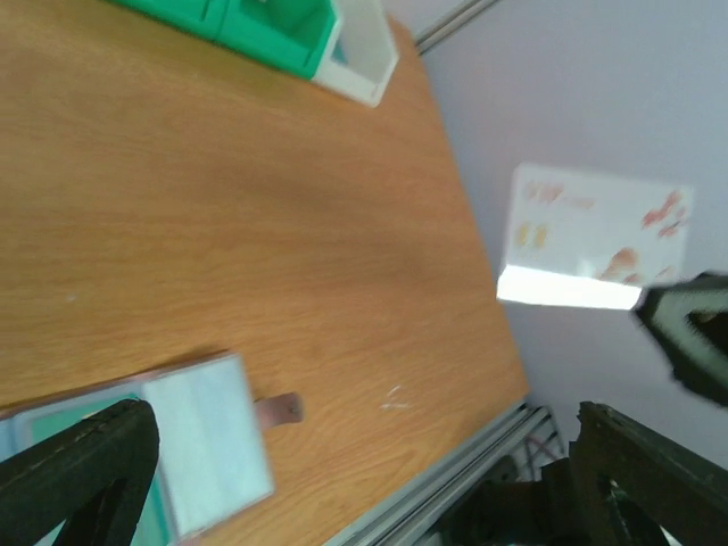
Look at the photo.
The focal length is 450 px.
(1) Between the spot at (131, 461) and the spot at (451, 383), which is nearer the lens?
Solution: the spot at (131, 461)
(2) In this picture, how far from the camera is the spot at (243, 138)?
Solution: ~16.0 in
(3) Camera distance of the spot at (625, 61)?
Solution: ~26.7 in
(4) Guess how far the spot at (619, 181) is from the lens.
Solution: ~7.1 in
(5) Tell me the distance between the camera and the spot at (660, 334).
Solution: ~7.5 in
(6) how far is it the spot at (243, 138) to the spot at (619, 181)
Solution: ~12.7 in
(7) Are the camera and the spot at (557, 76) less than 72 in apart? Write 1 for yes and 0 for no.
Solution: 1
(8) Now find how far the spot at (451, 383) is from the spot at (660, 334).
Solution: ~14.7 in
